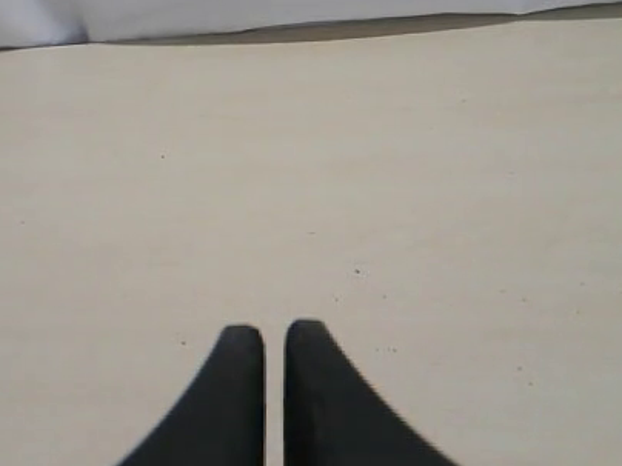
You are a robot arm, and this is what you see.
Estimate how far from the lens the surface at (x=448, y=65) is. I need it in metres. roughly 0.607 metres
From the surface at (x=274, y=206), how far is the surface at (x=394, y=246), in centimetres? roughly 8.4 centimetres
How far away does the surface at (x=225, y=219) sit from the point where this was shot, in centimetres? roughly 47.2 centimetres
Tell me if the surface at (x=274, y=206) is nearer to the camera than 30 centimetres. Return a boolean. false
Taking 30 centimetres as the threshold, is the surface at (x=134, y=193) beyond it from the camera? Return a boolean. true
